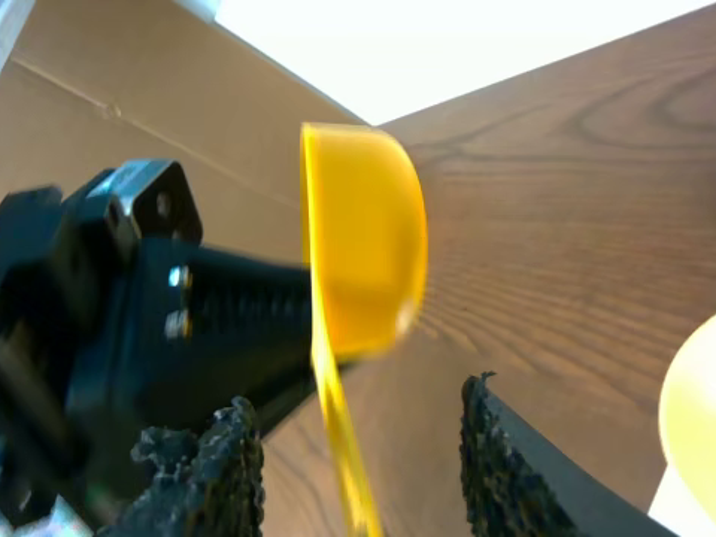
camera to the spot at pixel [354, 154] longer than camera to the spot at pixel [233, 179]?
No
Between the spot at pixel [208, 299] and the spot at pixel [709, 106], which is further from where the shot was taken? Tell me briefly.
The spot at pixel [709, 106] is deeper.
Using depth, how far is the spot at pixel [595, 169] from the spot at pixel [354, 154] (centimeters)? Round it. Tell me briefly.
About 39 cm, straight-line.
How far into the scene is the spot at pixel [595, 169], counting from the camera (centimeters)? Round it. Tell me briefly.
Somewhere near 45 cm.
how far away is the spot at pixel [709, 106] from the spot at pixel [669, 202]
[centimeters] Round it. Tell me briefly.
The distance is about 8 cm.
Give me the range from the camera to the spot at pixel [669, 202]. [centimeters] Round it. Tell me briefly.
Maybe 37 cm.
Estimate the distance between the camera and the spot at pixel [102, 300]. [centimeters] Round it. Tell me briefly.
13 cm, roughly.
